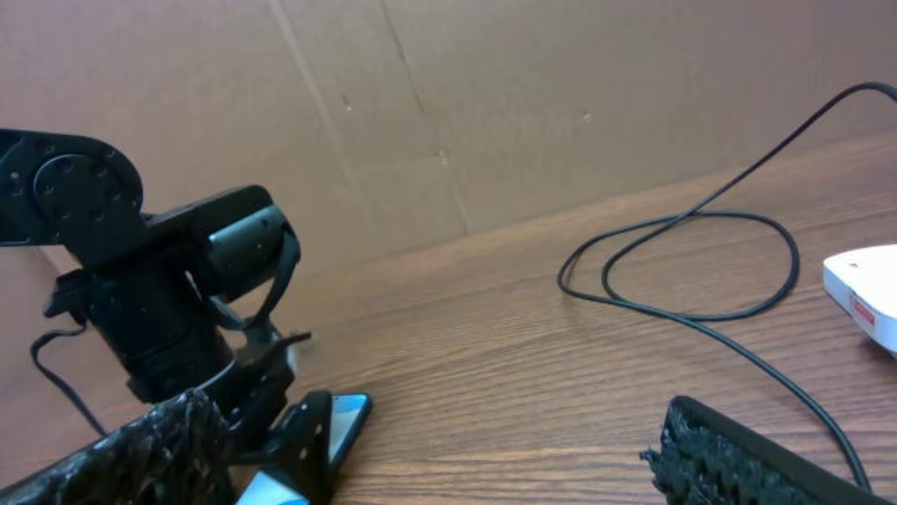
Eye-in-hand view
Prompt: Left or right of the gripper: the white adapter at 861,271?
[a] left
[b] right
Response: b

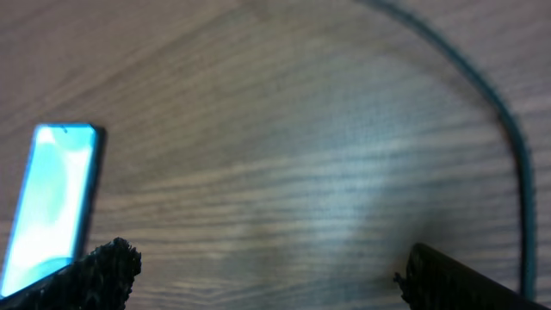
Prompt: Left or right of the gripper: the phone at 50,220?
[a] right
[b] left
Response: b

